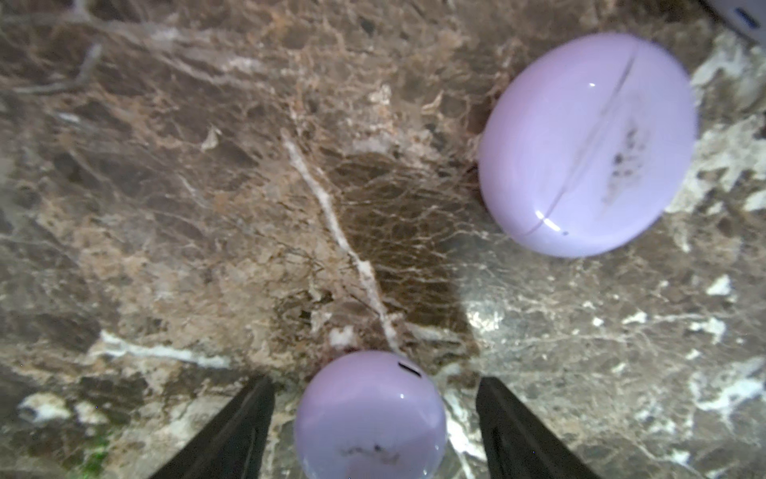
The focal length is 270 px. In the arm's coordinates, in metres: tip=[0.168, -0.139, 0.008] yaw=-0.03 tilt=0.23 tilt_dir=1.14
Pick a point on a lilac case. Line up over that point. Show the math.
Lilac case: pixel (368, 418)
Where the gripper would land: (374, 390)
Offset right in the image ≈ -0.003 m
Offset up in the image ≈ 0.007 m (measured parallel to the ground, though from here the point appears below the landing spot)
Image right, in the arm's axes = (cos(yaw), sin(yaw)) = (cos(-0.03), sin(-0.03)) = (1.000, -0.030)
Image up, in the arm's axes = (-sin(yaw), cos(yaw)) = (0.030, 1.000)
Move = offset right × image right + offset up × image up = -0.003 × (1.000, -0.030) + 0.007 × (0.030, 1.000) = (-0.003, 0.007) m
Goal = tip + move = (0.168, -0.139) + (-0.003, 0.007) = (0.165, -0.132) m
Length of the move = √((-0.003)² + 0.007²) = 0.008 m
Already lined up (within 0.02 m)? 0.008 < 0.02, so yes
